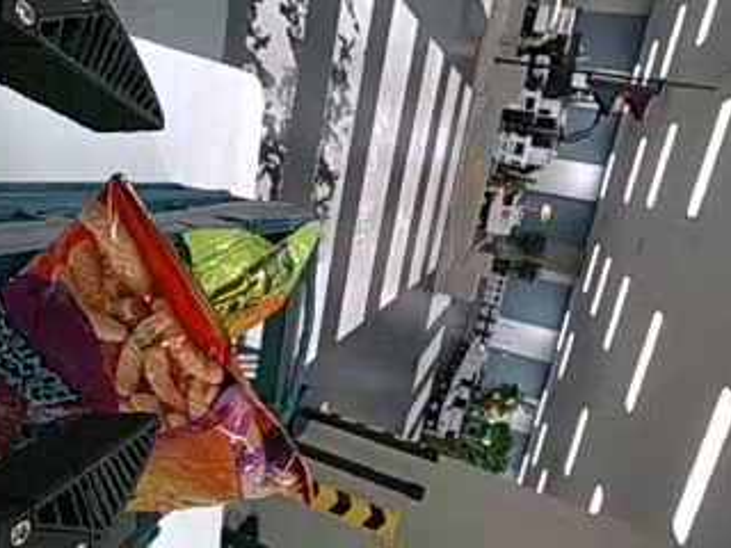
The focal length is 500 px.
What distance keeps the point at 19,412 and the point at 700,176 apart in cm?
674.9

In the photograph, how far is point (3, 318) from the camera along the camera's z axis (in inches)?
6.88

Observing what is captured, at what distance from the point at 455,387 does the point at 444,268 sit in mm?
4093

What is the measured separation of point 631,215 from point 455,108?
520.9cm

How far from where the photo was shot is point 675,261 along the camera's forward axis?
19.134 feet

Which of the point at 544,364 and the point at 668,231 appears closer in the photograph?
the point at 668,231

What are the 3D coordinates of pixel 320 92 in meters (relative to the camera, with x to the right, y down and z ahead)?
(-0.213, -0.860, 2.326)

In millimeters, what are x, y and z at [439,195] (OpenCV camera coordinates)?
(820, -884, 5574)

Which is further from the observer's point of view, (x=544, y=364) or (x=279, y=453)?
(x=544, y=364)

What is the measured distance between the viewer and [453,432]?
367.16 inches

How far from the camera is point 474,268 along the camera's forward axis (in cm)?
710.7

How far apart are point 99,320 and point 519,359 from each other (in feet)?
49.347

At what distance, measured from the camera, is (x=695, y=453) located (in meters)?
3.985

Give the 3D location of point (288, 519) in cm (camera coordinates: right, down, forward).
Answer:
(-42.2, 134.5, 269.1)

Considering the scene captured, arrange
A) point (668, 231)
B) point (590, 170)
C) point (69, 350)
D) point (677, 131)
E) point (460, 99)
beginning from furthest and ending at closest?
1. point (590, 170)
2. point (677, 131)
3. point (668, 231)
4. point (460, 99)
5. point (69, 350)

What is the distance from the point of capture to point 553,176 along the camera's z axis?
13.352 metres

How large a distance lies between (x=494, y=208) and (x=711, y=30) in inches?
147.31

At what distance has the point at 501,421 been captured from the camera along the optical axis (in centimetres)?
1038.2

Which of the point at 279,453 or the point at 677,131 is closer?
the point at 279,453

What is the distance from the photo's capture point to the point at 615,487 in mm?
5727

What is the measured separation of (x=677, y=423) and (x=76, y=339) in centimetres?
534.1

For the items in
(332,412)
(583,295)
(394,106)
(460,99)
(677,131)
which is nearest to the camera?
(394,106)

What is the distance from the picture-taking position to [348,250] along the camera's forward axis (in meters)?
3.219
